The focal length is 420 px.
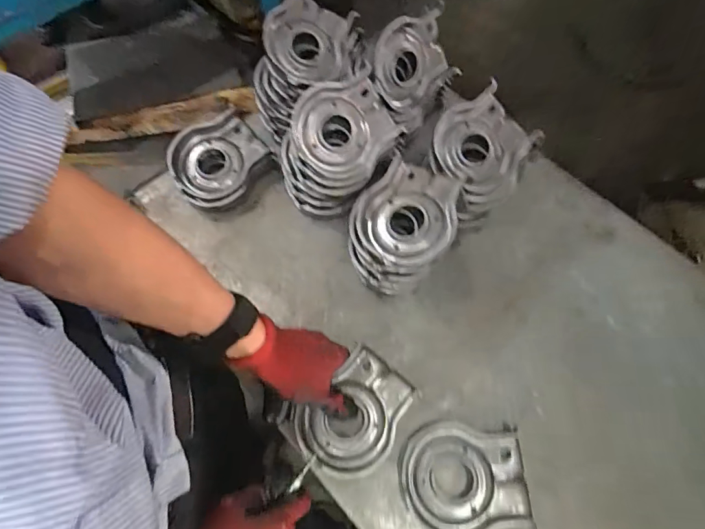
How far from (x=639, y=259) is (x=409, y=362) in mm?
331

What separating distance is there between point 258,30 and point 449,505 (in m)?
1.796

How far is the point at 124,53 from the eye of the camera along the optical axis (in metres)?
1.328

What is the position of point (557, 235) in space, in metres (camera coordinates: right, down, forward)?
(0.274, -0.039, 0.558)

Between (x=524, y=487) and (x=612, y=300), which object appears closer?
(x=524, y=487)

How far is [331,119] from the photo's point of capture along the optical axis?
497 mm

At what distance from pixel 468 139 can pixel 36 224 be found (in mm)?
440

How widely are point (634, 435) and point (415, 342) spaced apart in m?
0.250

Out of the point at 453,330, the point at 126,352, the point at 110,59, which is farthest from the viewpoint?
the point at 110,59

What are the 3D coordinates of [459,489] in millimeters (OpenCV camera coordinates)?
(106, 222, 412)

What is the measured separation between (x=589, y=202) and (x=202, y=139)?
528 mm

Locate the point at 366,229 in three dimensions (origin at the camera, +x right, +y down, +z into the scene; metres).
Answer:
(0.015, -0.037, 0.451)

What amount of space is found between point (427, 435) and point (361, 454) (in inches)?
2.82

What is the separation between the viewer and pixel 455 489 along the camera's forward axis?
41.2 centimetres

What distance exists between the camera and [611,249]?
0.542 metres

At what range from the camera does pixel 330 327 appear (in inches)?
19.69

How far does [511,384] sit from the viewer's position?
0.474 m

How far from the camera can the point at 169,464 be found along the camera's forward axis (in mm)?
307

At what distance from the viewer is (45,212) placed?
0.231m

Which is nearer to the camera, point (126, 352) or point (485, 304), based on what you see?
point (126, 352)

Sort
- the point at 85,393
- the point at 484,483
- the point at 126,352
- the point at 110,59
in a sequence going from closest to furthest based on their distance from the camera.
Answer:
the point at 85,393 < the point at 126,352 < the point at 484,483 < the point at 110,59

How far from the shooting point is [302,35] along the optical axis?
530mm
